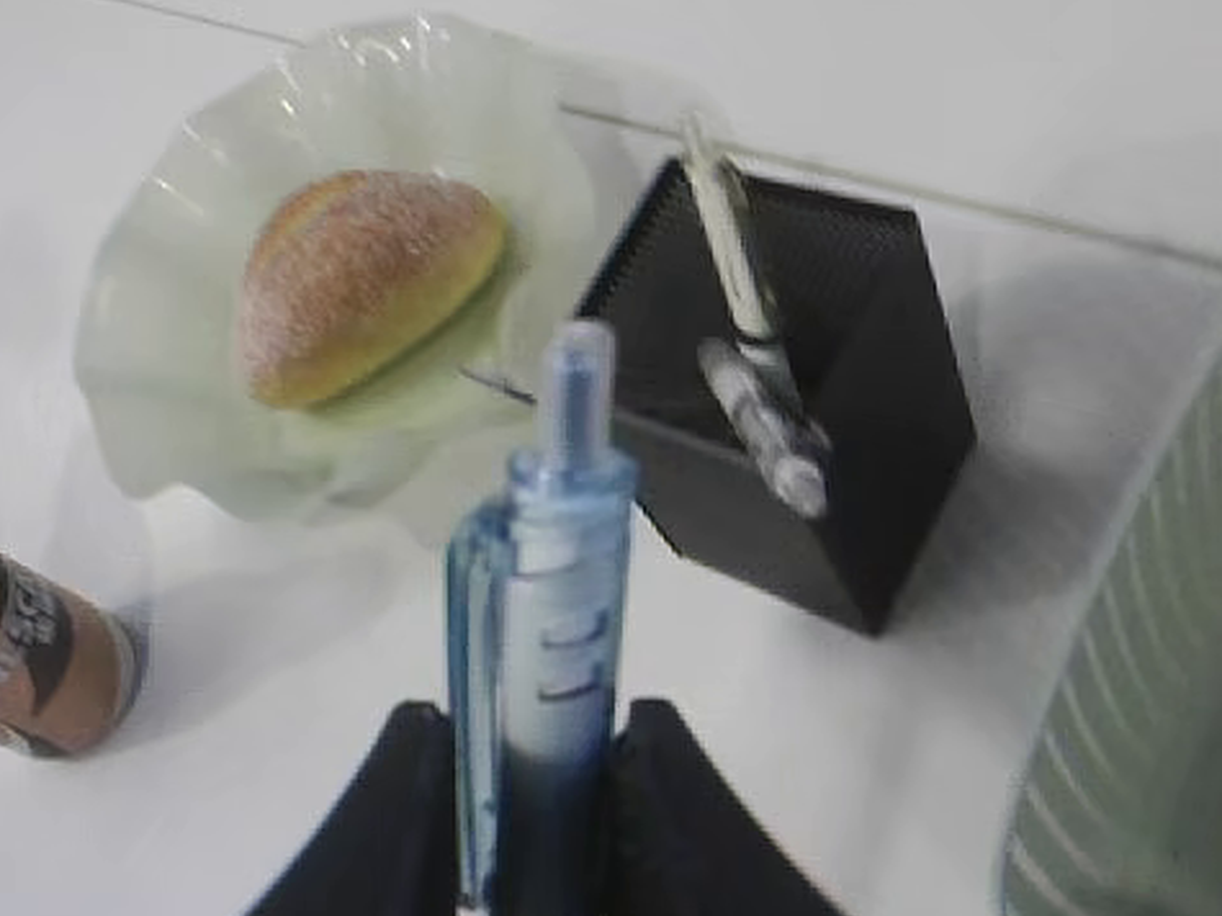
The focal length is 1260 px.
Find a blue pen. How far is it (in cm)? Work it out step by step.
Pixel: (541, 554)
Edge pixels: (457, 723), (608, 736)
Size in pixels = √((608 − 457)² + (736 − 723)²) = 152 px
True size ≈ 1.3 cm
Distance = focal length × true size ÷ size in pixels = 1260 × 1.3 ÷ 152 = 10.8 cm
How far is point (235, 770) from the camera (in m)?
0.439
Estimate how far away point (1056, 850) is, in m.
0.265
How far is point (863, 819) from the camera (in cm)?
34.6
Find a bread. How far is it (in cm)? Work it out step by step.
Pixel: (364, 263)
Edge pixels: (236, 354), (470, 186)
Size in pixels = √((470 − 236)² + (354 − 186)²) = 288 px
True size ≈ 10.7 cm
Distance = focal length × true size ÷ size in pixels = 1260 × 10.7 ÷ 288 = 46.8 cm
